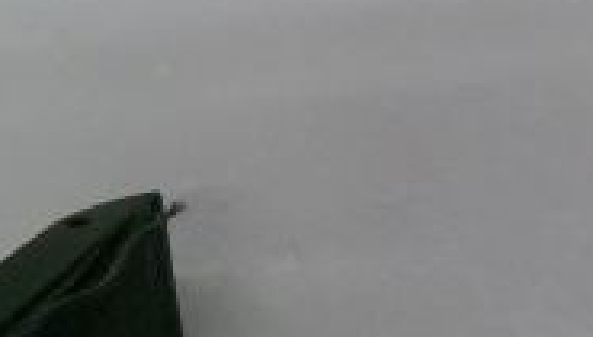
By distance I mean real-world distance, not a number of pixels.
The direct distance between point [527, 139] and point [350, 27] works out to 1.6 inches.
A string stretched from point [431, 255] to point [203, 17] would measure 2.7 inches.
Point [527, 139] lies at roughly 4.6 inches from the camera.
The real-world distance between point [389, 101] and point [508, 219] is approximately 1.2 inches.
